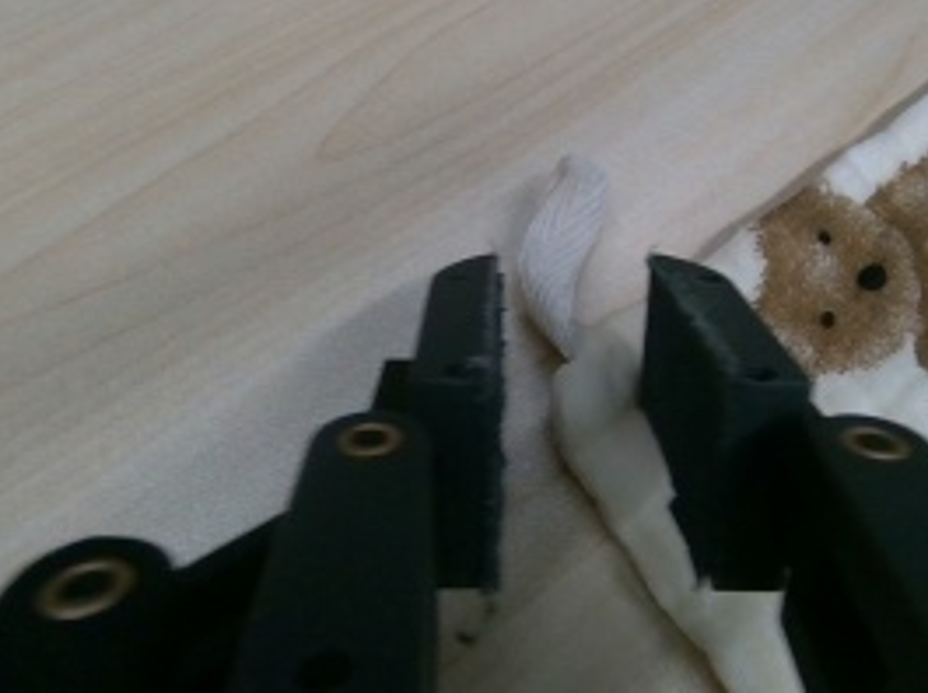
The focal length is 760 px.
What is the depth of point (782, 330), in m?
0.11
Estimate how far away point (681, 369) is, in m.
0.08
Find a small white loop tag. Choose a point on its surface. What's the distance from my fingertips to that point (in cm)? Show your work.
Where the fingertips would meet: at (572, 323), depth ≈ 11.4 cm
Small white loop tag: at (562, 250), depth ≈ 12.1 cm
Ahead = object depth − fingertip depth = 12.1 − 11.4 = 0.7 cm
Right of the fingertips ≈ -0.1 cm
Down from the fingertips ≈ -1.1 cm
Straight-line distance = √(ahead² + right² + down²) = √(0.7² + (-0.1)² + (-1.1)²) = 1.3 cm
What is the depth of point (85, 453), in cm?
10.4
